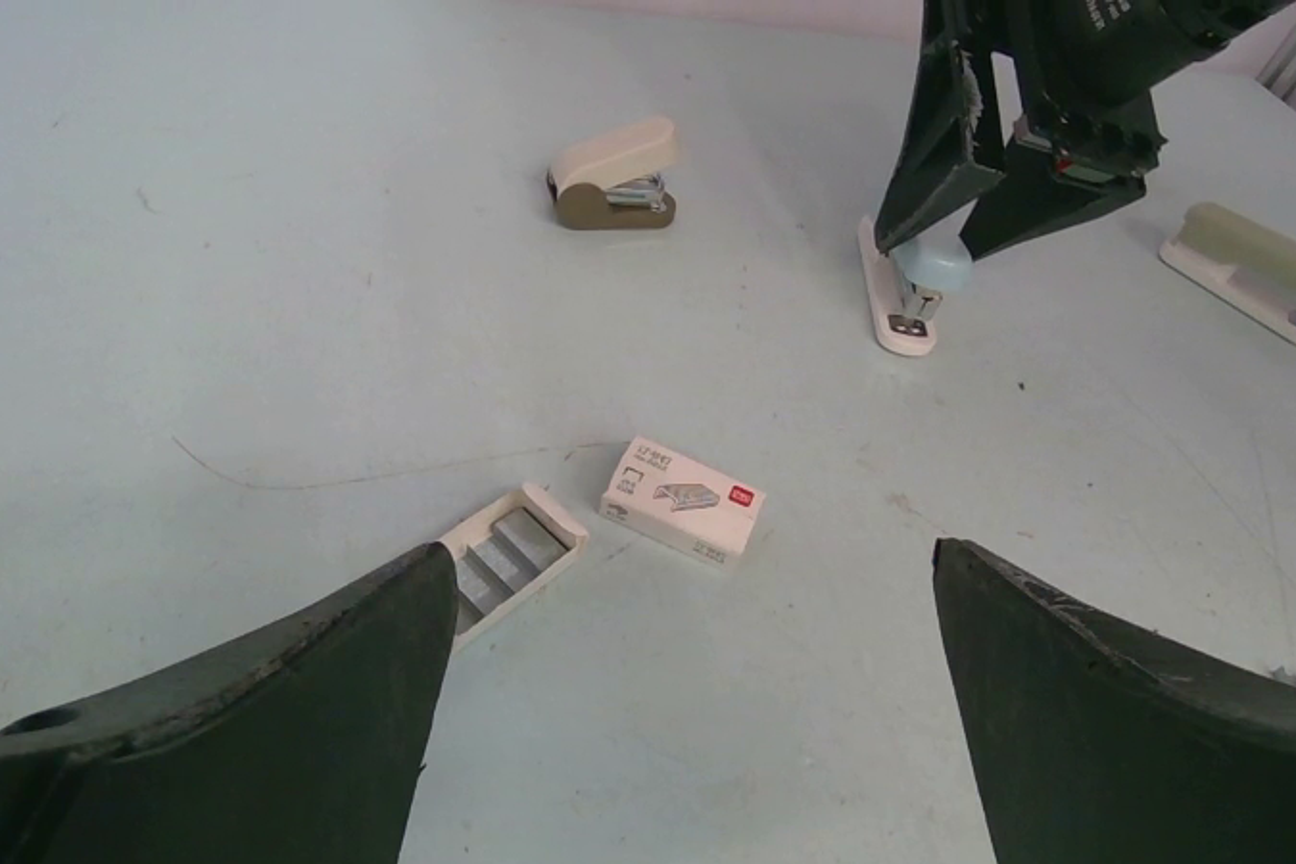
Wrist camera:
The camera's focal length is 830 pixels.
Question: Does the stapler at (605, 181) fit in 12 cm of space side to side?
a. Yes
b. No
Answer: a

